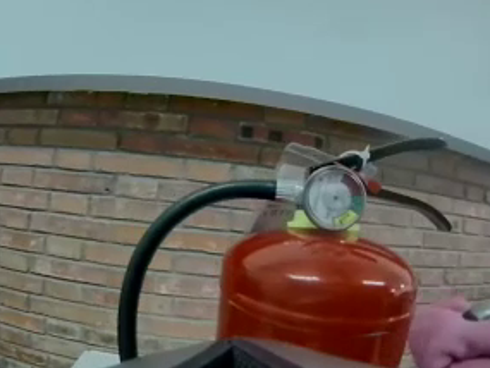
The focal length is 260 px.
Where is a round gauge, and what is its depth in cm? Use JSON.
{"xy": [330, 190], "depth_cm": 14.3}
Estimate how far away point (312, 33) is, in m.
0.512
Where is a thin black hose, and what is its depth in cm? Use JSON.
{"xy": [258, 190], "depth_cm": 17.2}
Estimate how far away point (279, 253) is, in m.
0.137
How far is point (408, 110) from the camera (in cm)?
53.7
